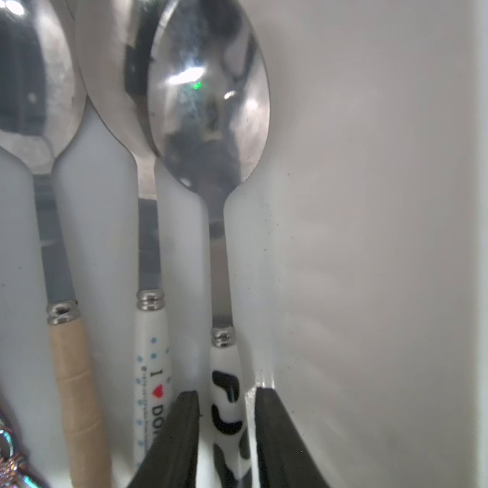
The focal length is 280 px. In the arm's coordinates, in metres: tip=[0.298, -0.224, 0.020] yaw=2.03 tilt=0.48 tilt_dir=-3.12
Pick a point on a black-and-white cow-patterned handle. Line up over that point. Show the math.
Black-and-white cow-patterned handle: at (225, 380)
Going straight down, the gripper lands at: (223, 401)
Offset right in the picture: about 0.000 m
Offset up in the picture: about 0.009 m
Picture right, in the arm's axes = (cos(yaw), sin(yaw)) = (cos(2.03), sin(2.03)) = (-0.443, 0.896)
Picture up, in the arm's axes = (-sin(yaw), cos(yaw)) = (-0.896, -0.443)
Move = offset right * picture right + offset up * picture up = 0.000 * (-0.443, 0.896) + 0.009 * (-0.896, -0.443) = (-0.008, -0.004) m
Target = tip + move = (0.298, -0.224) + (-0.008, -0.004) = (0.290, -0.228) m
Length of the move = sqrt((-0.008)^2 + (-0.004)^2) = 0.009 m
Lined up already (within 0.02 m)? 0.009 < 0.02, so yes
